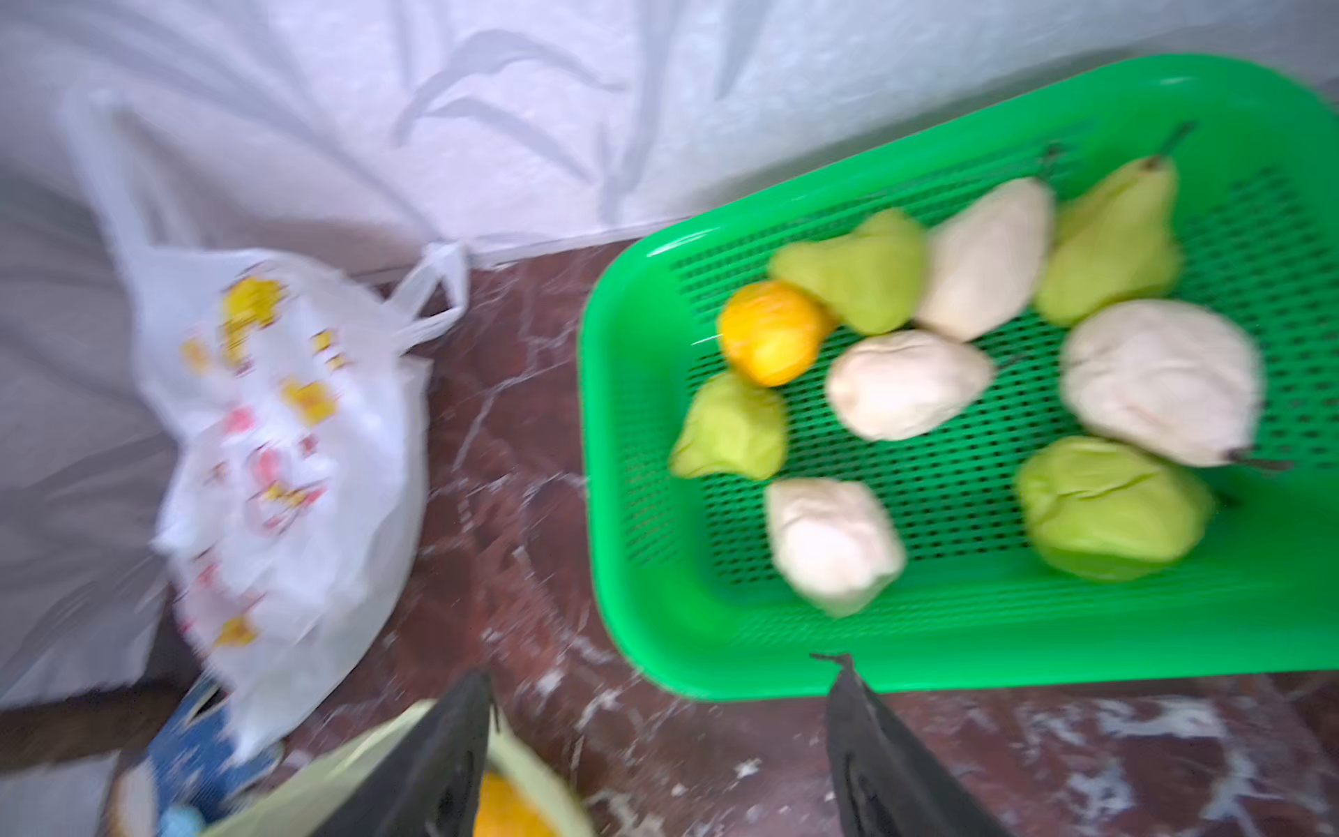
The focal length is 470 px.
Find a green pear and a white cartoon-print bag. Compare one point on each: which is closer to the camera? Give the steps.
Green pear: at (862, 271), depth ≈ 27.2 cm
White cartoon-print bag: at (276, 376), depth ≈ 35.3 cm
Comparison: 27.2 < 35.3
Answer: green pear
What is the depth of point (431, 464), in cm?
46.8
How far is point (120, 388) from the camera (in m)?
0.58
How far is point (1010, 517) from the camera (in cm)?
28.8
